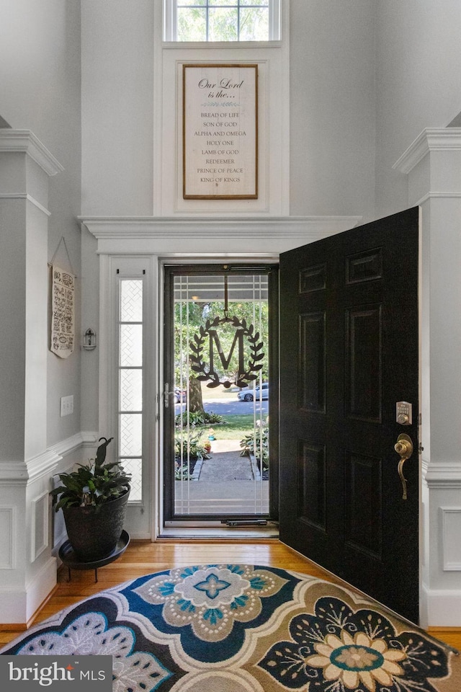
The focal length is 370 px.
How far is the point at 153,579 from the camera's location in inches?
88.2

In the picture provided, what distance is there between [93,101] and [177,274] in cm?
135

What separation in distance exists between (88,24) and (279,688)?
405 cm

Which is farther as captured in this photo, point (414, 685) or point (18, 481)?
point (18, 481)

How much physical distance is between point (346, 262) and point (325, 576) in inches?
75.2

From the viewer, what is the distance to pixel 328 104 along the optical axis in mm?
2699

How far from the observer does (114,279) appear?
8.88 feet

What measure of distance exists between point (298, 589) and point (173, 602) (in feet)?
2.32

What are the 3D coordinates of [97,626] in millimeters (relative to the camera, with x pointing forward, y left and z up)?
(1836, 653, -1374)

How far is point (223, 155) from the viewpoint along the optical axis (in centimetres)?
272

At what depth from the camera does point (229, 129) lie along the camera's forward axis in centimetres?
272

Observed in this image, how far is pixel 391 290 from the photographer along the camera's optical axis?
1.94m

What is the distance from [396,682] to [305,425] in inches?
49.6

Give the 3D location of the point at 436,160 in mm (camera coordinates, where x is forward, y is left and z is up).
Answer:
(1882, -1035, 934)

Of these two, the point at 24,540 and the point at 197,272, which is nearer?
the point at 24,540

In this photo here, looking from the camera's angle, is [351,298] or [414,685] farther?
[351,298]

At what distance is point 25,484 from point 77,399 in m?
0.81

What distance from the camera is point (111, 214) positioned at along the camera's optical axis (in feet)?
8.84

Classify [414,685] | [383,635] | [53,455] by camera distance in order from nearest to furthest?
[414,685] < [383,635] < [53,455]

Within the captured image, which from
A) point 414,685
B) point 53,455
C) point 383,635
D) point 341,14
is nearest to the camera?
point 414,685

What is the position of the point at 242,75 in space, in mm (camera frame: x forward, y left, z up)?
(2695, -86, 1950)

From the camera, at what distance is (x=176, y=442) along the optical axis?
2938 millimetres

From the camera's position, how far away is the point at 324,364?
233 cm
